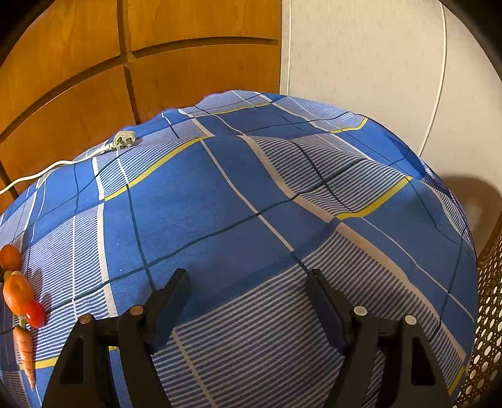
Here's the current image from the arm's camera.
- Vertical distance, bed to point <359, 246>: 15mm.
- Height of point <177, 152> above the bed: 21mm.
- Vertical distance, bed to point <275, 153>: 19mm.
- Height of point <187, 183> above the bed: 0mm.
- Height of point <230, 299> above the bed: 0mm.
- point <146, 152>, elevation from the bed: 22mm.
